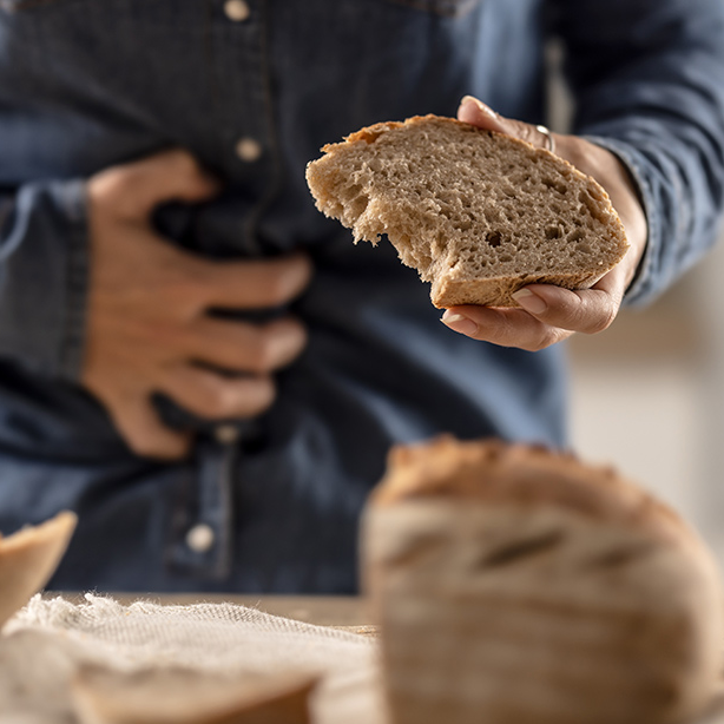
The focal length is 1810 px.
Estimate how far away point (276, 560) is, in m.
1.033
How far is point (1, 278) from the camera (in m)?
0.966
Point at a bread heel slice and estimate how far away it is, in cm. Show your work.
Position in the image: (471, 208)
Edges: (310, 164), (626, 251)
Apparent size = √((626 - 310)² + (251 - 164)²) = 328 px
Actual size ≈ 13.6 cm
Depth = focal length · actual size / apparent size = 1810 · 13.6 / 328 = 75.0 cm
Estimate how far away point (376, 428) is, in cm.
102.1
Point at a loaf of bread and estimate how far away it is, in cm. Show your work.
Position in the image: (535, 606)
Edges: (362, 538), (716, 680)
Apparent size = √((716 - 362)² + (680 - 538)²) = 381 px
Actual size ≈ 12.8 cm
Depth = focal length · actual size / apparent size = 1810 · 12.8 / 381 = 60.8 cm
